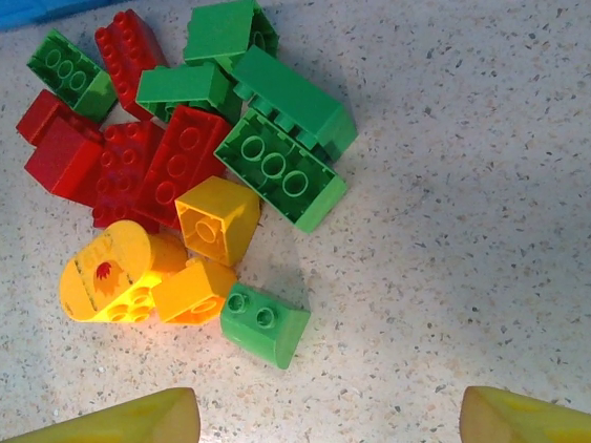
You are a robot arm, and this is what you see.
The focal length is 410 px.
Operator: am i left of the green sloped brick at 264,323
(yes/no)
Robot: No
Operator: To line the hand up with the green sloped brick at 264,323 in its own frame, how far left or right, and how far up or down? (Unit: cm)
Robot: 2.8 cm to the left, then 3.5 cm down
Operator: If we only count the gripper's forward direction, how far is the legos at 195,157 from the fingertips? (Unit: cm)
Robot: 15.3 cm
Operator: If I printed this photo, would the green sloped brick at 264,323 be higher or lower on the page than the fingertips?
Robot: Higher
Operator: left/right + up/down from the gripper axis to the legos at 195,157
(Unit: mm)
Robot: 71 mm to the left, then 22 mm up
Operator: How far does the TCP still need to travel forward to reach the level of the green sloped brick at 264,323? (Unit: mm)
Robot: 81 mm
